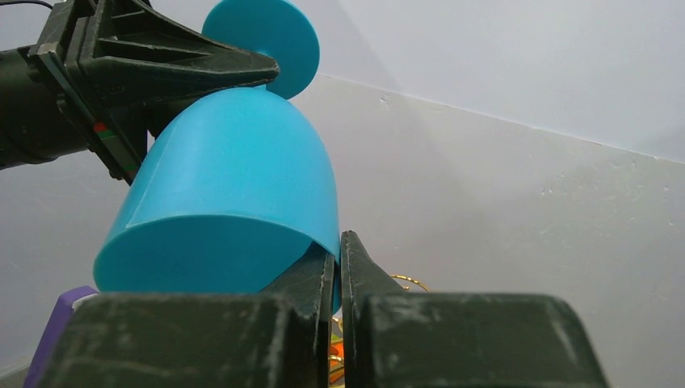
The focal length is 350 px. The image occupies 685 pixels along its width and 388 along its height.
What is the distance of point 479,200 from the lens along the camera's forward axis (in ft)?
2.518

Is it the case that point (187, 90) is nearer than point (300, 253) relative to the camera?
No

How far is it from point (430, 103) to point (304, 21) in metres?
0.630

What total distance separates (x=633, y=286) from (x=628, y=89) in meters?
0.379

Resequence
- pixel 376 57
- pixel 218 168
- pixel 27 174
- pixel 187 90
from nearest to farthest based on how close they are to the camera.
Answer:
pixel 218 168 < pixel 187 90 < pixel 27 174 < pixel 376 57

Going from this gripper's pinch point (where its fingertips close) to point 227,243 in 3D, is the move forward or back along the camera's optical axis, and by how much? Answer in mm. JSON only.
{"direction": "back", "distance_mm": 51}

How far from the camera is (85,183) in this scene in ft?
2.068

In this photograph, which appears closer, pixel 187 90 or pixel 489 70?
pixel 187 90

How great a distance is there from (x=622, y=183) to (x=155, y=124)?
2.608ft

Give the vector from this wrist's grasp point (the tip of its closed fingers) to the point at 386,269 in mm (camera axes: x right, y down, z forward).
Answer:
(108, 168, 720)

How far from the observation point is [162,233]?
93mm

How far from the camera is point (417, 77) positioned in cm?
78.6

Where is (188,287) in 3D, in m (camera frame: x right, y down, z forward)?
(-0.049, 0.029, 0.109)

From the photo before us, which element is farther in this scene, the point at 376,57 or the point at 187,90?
the point at 376,57

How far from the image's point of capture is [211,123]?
121mm

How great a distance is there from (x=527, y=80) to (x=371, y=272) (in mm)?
754

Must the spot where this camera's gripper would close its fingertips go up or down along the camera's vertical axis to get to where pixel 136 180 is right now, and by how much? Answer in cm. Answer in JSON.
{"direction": "up", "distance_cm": 2.2}

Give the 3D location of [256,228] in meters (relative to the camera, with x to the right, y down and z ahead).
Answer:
(-0.024, 0.009, 0.095)

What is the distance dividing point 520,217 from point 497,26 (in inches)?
15.75

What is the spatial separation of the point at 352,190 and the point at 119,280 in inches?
30.70

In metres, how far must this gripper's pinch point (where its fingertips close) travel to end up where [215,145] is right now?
0.063

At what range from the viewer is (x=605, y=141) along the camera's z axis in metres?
0.667

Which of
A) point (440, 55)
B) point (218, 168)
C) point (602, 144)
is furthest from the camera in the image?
point (440, 55)

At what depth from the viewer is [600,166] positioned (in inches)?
26.59

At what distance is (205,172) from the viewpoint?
10.0 centimetres

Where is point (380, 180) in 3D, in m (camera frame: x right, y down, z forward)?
(0.086, -0.035, 0.849)

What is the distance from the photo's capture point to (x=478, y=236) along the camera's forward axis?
0.778 metres
